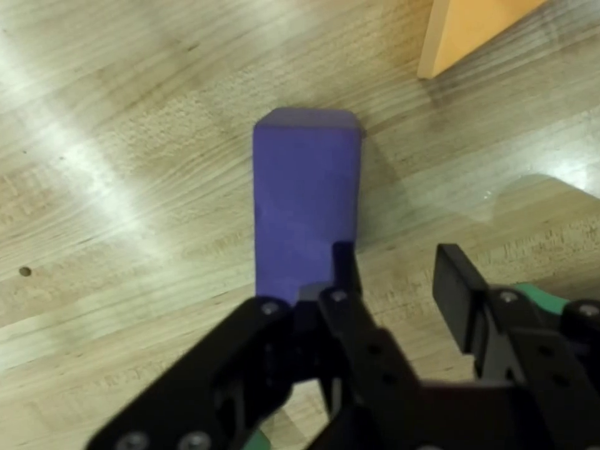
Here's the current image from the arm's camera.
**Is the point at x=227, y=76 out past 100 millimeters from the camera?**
yes

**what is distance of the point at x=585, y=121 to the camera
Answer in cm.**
I'd say 22.3 centimeters.

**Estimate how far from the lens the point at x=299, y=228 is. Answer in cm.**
17.2 centimeters.

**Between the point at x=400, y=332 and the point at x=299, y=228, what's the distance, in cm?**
Somewhere around 13.0 centimeters.

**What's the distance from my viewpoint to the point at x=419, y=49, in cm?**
Estimated at 21.9 centimeters.

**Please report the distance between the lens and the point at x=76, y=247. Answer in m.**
Looks like 0.268 meters.

